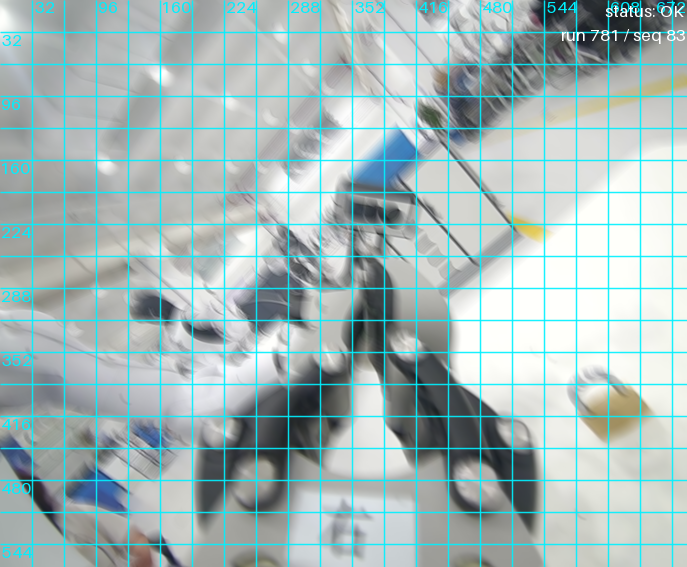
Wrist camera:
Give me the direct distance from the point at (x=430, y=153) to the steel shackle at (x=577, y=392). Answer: The 3D distance between the point at (x=430, y=153) and the steel shackle at (x=577, y=392) comes to 76.7 in.
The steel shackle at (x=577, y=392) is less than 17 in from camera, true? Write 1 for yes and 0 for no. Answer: 1
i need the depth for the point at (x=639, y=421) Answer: The scene depth at the point at (x=639, y=421) is 8.0 in.
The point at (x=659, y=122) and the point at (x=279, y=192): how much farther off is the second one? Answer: Along the optical axis, the point at (x=279, y=192) lies beyond the point at (x=659, y=122) by 185.2 in.
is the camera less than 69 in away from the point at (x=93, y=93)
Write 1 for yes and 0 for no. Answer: 0
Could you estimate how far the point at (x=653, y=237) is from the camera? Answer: From the viewpoint of this photo, the point at (x=653, y=237) is 11.7 in away.
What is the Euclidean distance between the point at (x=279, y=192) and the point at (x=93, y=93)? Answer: The segment joining the point at (x=279, y=192) and the point at (x=93, y=93) has a length of 142.0 in.
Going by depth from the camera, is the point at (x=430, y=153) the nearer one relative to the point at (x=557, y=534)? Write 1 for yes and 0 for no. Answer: 0
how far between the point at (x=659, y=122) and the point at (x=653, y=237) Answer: The distance of the point at (x=659, y=122) from the point at (x=653, y=237) is about 91.4 in.
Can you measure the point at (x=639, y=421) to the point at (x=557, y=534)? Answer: Going straight from the point at (x=639, y=421) to the point at (x=557, y=534) covers 4.2 in.
